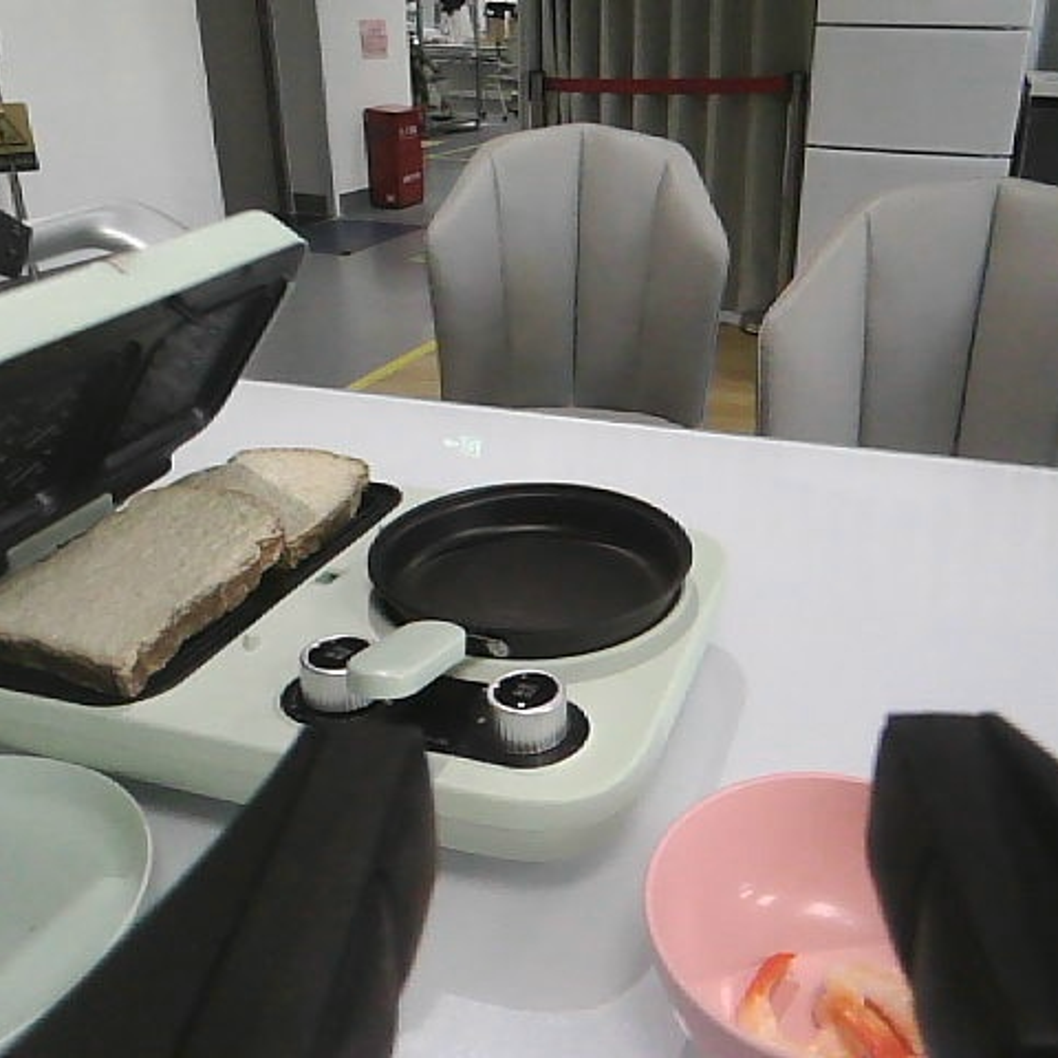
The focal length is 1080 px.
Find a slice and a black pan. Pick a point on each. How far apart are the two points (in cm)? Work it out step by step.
Slice: pixel (95, 616), depth: about 47.9 cm
Black pan: pixel (552, 571), depth: about 57.6 cm
Offset across the image: about 19.3 cm
Depth offset = 57.6 - 47.9 = 9.7 cm
Straight-line distance = sqrt(offset across the image^2 + depth offset^2) = sqrt(19.3^2 + 9.7^2) = 21.6 cm
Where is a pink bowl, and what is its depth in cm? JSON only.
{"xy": [757, 876], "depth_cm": 41.1}
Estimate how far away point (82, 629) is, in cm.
47.1
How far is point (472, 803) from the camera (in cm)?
41.2
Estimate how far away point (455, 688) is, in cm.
46.1
